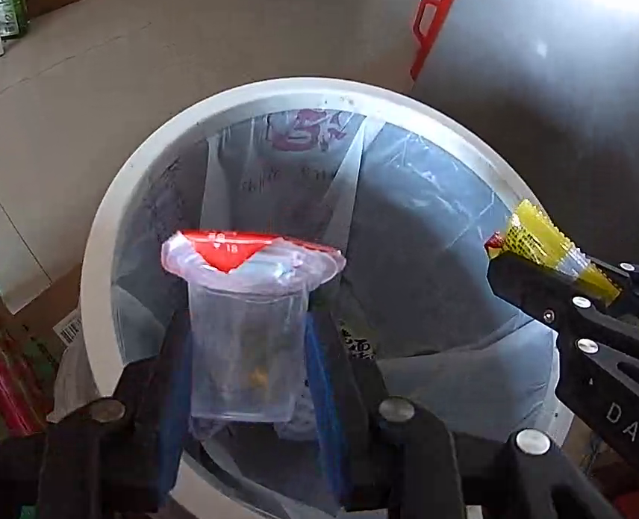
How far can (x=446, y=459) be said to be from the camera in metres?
0.07

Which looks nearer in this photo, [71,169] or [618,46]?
[618,46]

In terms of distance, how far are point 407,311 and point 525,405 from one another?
15.2cm

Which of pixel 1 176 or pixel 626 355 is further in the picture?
pixel 1 176

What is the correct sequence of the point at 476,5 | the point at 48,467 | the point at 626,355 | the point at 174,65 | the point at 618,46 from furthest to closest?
the point at 174,65
the point at 476,5
the point at 618,46
the point at 626,355
the point at 48,467

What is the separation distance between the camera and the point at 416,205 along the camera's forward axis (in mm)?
299

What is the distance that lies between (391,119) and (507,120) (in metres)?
0.38

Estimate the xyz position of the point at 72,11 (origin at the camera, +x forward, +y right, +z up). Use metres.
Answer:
(0.924, -0.620, 0.628)

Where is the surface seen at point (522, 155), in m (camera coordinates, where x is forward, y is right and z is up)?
(0.575, 0.281, 0.132)

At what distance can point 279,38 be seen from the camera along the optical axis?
3.524 ft

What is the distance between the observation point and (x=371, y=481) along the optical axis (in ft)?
0.23

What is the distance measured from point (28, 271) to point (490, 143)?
0.71 metres

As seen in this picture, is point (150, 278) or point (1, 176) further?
point (1, 176)

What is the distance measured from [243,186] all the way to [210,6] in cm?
105.5

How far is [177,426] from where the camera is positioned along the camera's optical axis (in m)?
0.08

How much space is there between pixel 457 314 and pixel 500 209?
8.2 cm

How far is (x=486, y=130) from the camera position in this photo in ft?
1.94

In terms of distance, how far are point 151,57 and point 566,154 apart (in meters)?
0.86

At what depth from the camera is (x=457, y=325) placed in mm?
303

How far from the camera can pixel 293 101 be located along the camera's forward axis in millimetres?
245

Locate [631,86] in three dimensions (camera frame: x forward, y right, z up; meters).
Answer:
(0.413, 0.369, 0.178)

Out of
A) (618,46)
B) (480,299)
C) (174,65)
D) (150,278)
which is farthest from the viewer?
(174,65)

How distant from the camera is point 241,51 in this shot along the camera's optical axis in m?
1.01
